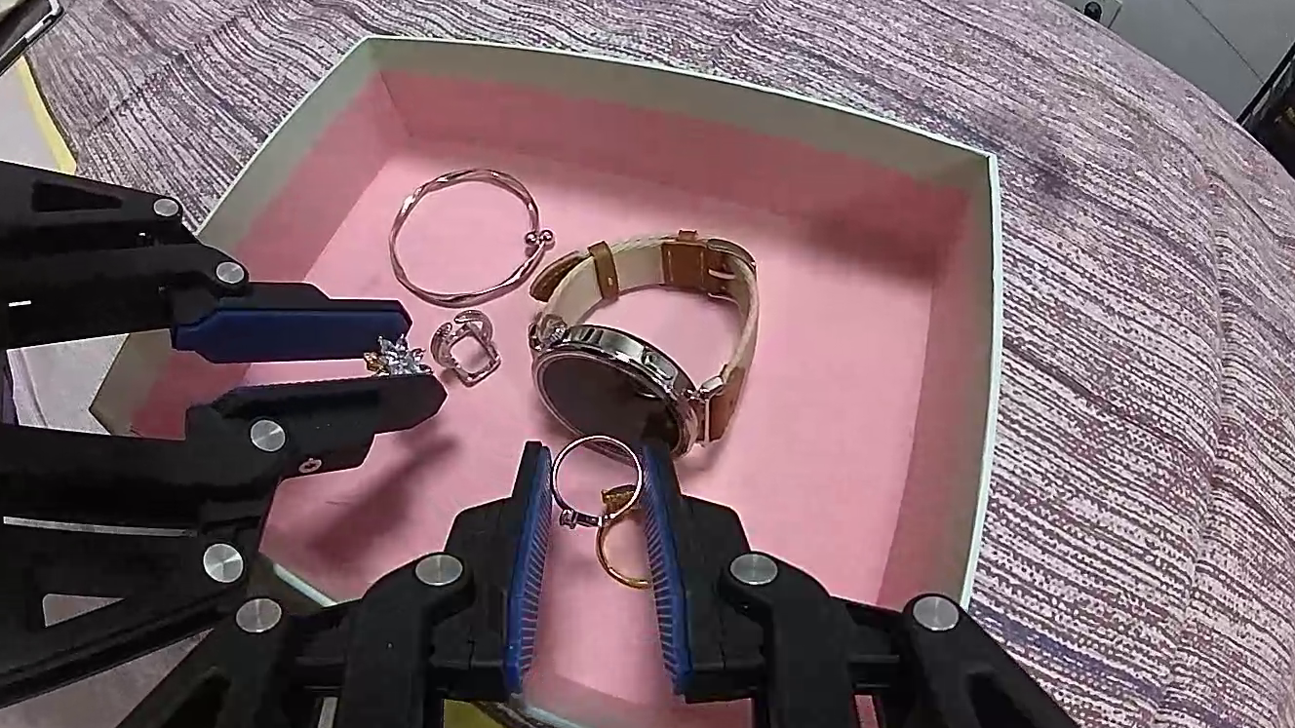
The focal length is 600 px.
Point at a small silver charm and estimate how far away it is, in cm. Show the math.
Location: (473, 322)
Opposite edges: (448, 368), (492, 324)
Span in the image = sqrt((492 - 448)**2 + (368 - 324)**2) = 62 px
Actual span ~ 1.8 cm
Distance from the camera = focal length * actual span / span in the image = 600 * 1.8 / 62 = 17.4 cm
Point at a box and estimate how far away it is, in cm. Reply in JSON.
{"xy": [852, 463], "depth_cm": 13.9}
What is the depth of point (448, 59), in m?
0.173
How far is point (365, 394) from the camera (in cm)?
12.0
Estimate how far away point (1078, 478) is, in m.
0.125
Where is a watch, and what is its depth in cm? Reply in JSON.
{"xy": [603, 379], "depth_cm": 12.6}
